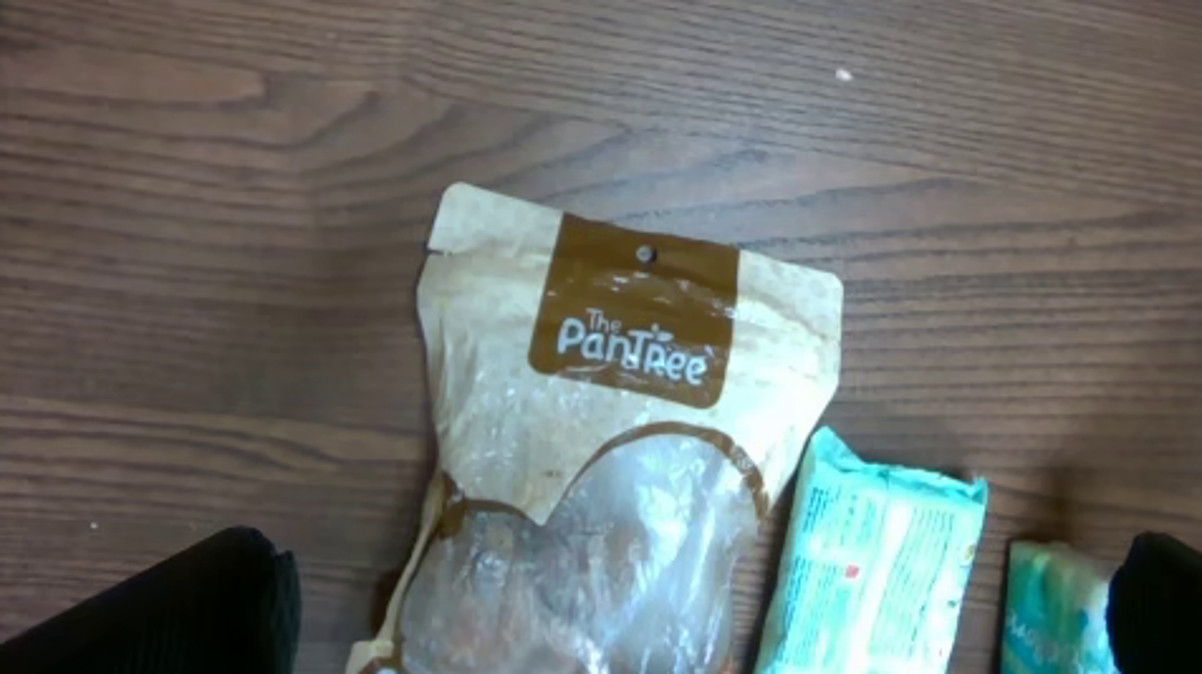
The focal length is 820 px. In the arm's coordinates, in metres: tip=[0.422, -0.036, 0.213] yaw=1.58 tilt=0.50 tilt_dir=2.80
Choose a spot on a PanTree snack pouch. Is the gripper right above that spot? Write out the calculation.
PanTree snack pouch: at (637, 349)
Spot straight below the gripper: (572, 394)
Error right in the picture ≈ 0.022 m
Error up in the picture ≈ 0.015 m
Picture right, in the arm's axes = (cos(yaw), sin(yaw)) = (cos(1.58), sin(1.58)) = (-0.009, 1.000)
Picture up, in the arm's axes = (-sin(yaw), cos(yaw)) = (-1.000, -0.009)
Move = error right × picture right + error up × picture up = 0.022 × (-0.009, 1.000) + 0.015 × (-1.000, -0.009) = (-0.015, 0.022) m
New position = tip + move = (0.422, -0.036) + (-0.015, 0.022) = (0.407, -0.014) m
Length of the move = √((-0.015)² + 0.022²) = 0.027 m
Lined up (within 0.02 m)? 0.027 ≥ 0.02, so no
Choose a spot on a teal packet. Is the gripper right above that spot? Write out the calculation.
Teal packet: at (885, 531)
Spot straight below the gripper: (572, 394)
Error right in the picture ≈ 0.117 m
Error up in the picture ≈ -0.053 m
Picture right, in the arm's axes = (cos(yaw), sin(yaw)) = (cos(1.58), sin(1.58)) = (-0.009, 1.000)
Picture up, in the arm's axes = (-sin(yaw), cos(yaw)) = (-1.000, -0.009)
Move = error right × picture right + error up × picture up = 0.117 × (-0.009, 1.000) + (-0.053) × (-1.000, -0.009) = (0.052, 0.117) m
New position = tip + move = (0.422, -0.036) + (0.052, 0.117) = (0.474, 0.081) m
Length of the move = √(0.052² + 0.117²) = 0.128 m
Lined up (within 0.02 m)? 0.128 ≥ 0.02, so no
